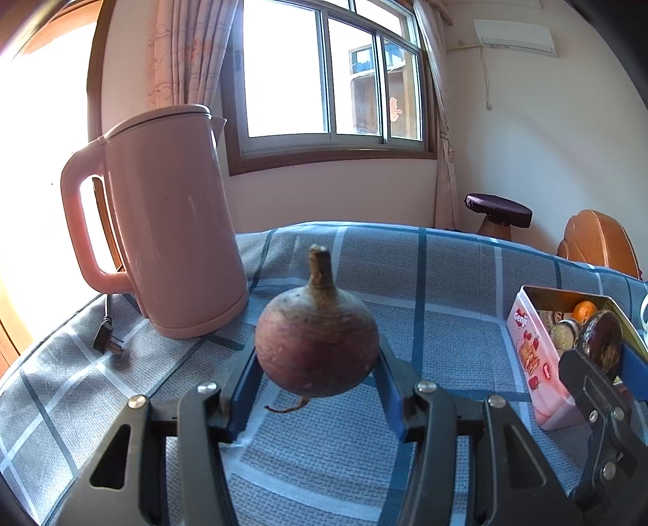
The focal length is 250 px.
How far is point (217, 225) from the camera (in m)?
0.239
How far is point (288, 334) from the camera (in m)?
0.085
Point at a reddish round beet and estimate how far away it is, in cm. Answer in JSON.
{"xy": [316, 338], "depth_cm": 8.3}
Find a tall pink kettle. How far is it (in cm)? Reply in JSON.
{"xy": [156, 163], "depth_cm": 16.5}
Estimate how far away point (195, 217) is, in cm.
21.3
